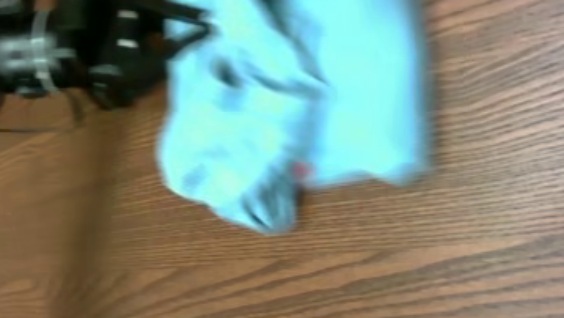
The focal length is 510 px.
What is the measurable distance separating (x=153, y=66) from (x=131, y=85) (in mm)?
25

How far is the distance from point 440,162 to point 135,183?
0.867ft

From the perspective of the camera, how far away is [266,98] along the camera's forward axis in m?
0.31

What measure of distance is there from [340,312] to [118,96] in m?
0.22

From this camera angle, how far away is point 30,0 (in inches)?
21.71

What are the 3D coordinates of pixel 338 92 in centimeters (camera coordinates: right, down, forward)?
(3.1, -3.7, 29.8)

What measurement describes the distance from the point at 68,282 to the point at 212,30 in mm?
334

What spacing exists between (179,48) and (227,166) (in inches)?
3.43

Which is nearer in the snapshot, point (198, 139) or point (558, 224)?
point (558, 224)

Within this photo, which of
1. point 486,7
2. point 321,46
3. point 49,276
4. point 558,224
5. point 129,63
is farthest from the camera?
point 49,276

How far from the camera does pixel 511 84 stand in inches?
10.60

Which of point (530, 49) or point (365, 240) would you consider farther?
point (365, 240)

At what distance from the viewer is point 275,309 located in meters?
0.35

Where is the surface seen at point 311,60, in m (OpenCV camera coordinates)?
(0.016, -0.056, 0.302)

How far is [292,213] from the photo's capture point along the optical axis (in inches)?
13.36

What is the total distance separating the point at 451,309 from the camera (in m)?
0.28

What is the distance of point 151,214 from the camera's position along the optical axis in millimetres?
428

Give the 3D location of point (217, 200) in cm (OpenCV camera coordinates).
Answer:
(-4.2, 2.7, 32.5)

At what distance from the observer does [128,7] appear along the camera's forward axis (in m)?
0.33

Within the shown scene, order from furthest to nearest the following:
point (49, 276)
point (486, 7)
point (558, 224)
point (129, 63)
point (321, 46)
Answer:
point (49, 276) → point (129, 63) → point (321, 46) → point (486, 7) → point (558, 224)

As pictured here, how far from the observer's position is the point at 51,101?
1.736 feet

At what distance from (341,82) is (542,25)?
0.10 m

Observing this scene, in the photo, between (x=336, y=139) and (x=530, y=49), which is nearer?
(x=530, y=49)
